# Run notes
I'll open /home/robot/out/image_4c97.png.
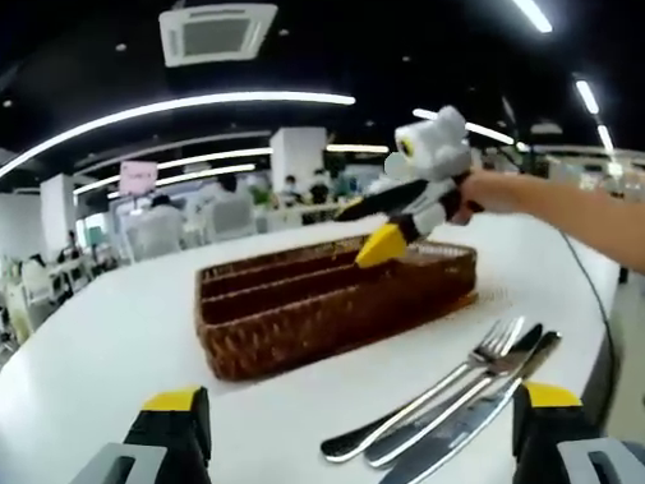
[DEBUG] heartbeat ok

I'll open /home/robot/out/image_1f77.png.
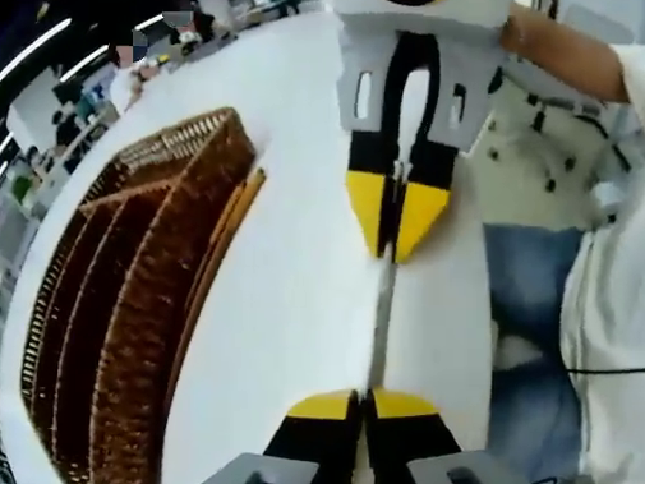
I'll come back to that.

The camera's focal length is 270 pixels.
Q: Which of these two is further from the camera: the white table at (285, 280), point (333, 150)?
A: Point (333, 150).
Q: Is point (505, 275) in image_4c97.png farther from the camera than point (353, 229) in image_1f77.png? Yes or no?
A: Yes.
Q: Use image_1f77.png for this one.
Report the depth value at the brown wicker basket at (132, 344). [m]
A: 0.12 meters.
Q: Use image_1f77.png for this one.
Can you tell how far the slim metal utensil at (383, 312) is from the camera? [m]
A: 0.14 meters.
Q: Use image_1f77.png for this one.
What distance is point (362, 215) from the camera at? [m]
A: 0.14 meters.
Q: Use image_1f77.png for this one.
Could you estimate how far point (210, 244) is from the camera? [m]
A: 0.19 meters.
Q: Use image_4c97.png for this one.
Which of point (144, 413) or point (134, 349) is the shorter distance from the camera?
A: Point (144, 413).
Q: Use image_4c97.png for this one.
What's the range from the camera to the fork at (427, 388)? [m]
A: 0.16 meters.
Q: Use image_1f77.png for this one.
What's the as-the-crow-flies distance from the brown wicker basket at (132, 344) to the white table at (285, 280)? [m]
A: 0.11 meters.
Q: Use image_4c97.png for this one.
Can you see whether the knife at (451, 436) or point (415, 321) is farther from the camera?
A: Point (415, 321).
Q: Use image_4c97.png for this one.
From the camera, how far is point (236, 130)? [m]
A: 4.40 meters.
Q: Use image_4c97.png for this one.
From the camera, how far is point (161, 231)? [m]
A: 1.92 meters.
